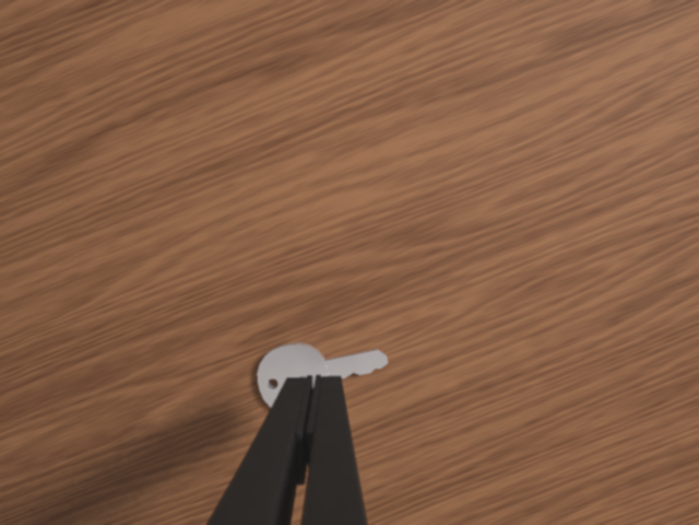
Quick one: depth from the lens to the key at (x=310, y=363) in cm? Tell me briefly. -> The camera depth at the key at (x=310, y=363) is 15.0 centimeters.
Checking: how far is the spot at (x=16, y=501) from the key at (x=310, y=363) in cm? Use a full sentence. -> The Euclidean distance from the spot at (x=16, y=501) to the key at (x=310, y=363) measures 12.6 centimeters.
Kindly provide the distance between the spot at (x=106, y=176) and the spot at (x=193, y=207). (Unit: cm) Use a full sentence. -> Taking depth into account, the spot at (x=106, y=176) and the spot at (x=193, y=207) are 3.2 centimeters apart.
